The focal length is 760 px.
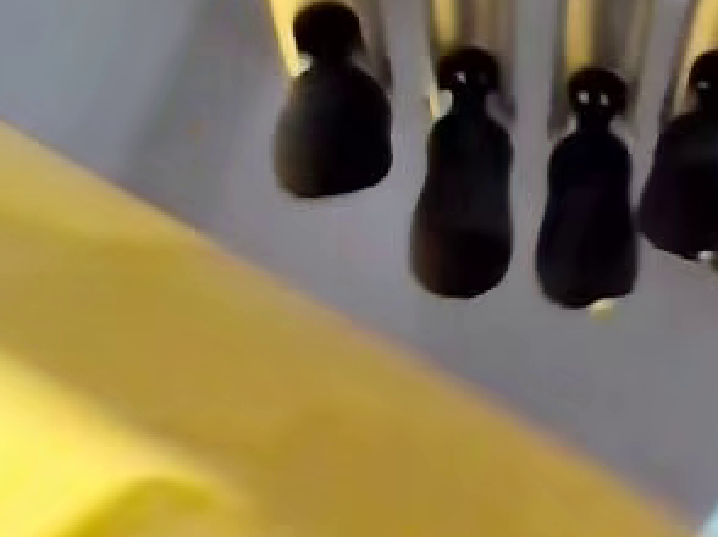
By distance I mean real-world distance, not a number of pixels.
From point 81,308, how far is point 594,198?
3.71 inches

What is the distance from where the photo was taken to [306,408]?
0.15 meters

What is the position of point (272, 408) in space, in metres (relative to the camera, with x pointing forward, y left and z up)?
(0.146, 0.015, -0.026)

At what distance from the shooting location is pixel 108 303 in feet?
0.54

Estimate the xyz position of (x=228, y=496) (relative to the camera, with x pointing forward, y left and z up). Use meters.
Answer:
(0.106, 0.017, -0.030)

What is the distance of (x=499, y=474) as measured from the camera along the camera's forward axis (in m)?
0.17

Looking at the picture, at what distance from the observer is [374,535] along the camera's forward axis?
0.371 ft

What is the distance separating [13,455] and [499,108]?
0.303ft

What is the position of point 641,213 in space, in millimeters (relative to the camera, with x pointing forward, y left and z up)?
(130, -50, 10)

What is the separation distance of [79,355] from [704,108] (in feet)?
0.36

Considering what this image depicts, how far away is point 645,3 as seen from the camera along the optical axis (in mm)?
121

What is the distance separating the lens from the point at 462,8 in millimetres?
123

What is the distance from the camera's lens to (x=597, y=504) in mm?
191

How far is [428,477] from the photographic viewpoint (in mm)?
148

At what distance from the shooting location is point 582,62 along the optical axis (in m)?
0.13

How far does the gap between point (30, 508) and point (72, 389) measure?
20 mm

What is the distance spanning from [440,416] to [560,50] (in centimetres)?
9.8
